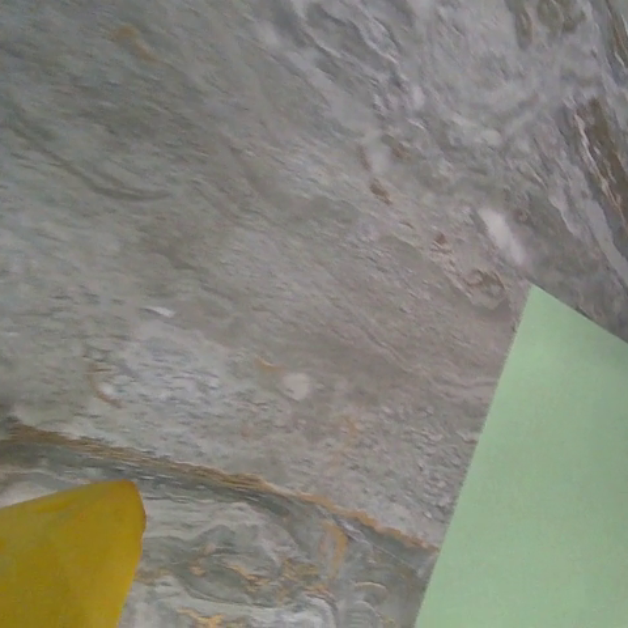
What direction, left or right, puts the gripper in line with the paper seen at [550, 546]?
right
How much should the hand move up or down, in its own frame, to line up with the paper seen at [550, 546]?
134 millimetres down
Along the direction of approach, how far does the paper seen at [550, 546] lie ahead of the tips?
105 millimetres
